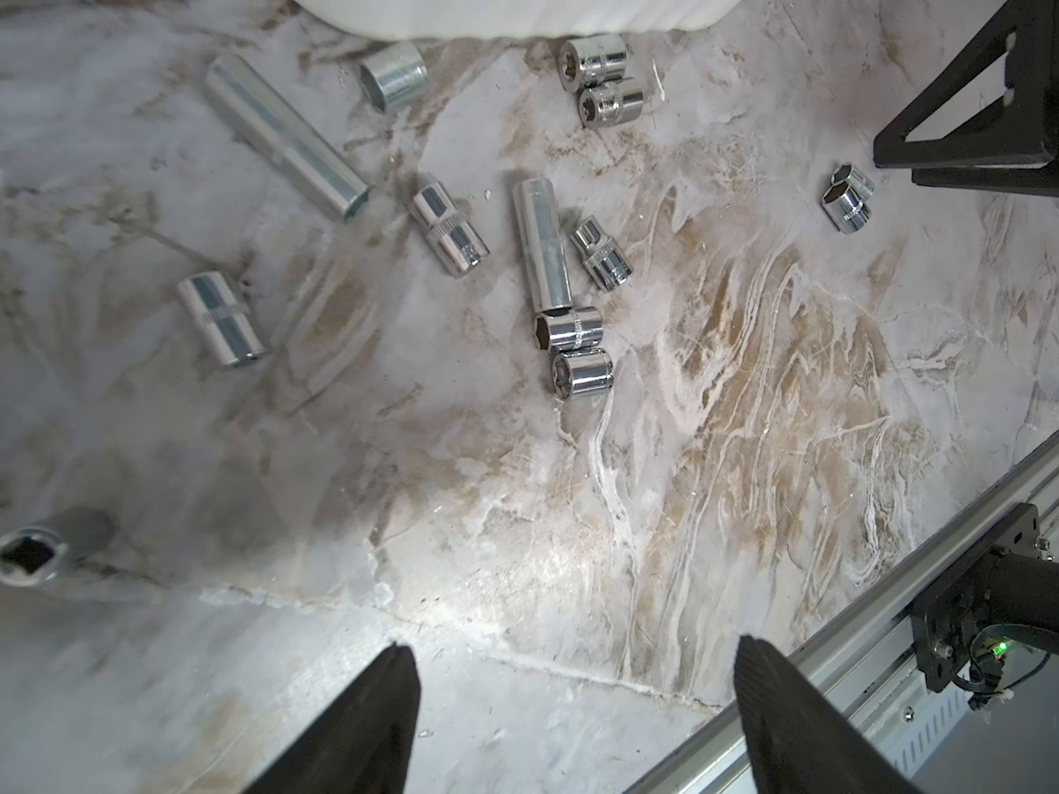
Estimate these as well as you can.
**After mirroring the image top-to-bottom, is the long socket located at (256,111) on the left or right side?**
left

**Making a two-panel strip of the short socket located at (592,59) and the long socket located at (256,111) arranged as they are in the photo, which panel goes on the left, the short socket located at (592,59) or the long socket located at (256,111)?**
the long socket

